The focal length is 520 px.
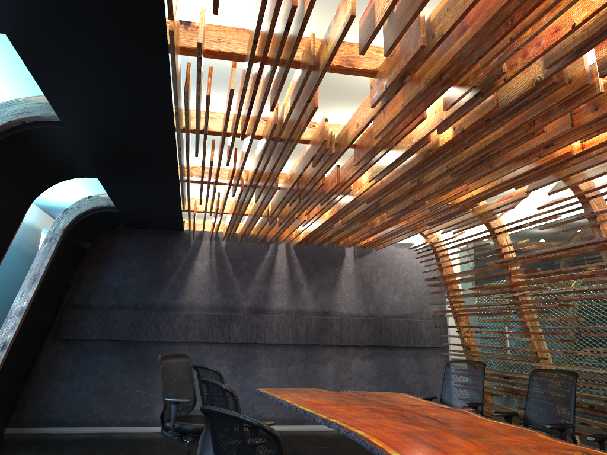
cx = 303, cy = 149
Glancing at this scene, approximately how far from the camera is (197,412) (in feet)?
26.5

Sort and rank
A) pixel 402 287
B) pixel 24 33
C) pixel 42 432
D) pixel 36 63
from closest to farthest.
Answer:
1. pixel 24 33
2. pixel 36 63
3. pixel 42 432
4. pixel 402 287

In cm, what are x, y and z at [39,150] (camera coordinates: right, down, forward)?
(-235, 1, 462)

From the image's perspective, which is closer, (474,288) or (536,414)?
(536,414)

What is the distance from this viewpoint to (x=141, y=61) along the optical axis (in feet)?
10.2

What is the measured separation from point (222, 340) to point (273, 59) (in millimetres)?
6738

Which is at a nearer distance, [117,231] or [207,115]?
[207,115]

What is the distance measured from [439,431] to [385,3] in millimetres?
3353

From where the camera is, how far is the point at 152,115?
392cm

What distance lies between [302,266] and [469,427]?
510cm

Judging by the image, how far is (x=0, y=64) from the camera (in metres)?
4.33

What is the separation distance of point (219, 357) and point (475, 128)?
21.0 feet

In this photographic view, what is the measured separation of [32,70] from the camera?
327cm

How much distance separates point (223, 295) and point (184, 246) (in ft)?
3.50

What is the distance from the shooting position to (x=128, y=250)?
8621 millimetres

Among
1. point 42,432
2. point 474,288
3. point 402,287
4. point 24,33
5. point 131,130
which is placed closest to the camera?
point 24,33

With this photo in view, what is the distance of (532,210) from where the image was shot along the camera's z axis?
24.6ft

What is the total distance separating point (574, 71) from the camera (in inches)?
123

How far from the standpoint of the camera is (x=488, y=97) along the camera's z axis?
10.4 feet

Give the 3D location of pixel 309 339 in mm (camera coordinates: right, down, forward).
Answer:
(95, 3187, 8733)

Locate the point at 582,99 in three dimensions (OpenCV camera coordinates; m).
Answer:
(1.74, -0.31, 3.23)

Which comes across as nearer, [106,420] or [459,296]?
[459,296]

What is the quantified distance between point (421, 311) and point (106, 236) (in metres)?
5.60
